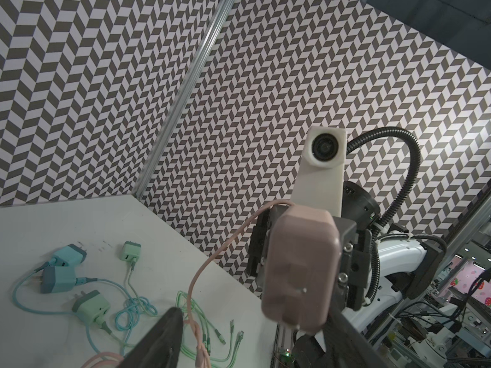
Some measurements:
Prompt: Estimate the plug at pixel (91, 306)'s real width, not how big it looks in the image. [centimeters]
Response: 5.3

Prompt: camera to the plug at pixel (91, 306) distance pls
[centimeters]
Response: 38.9

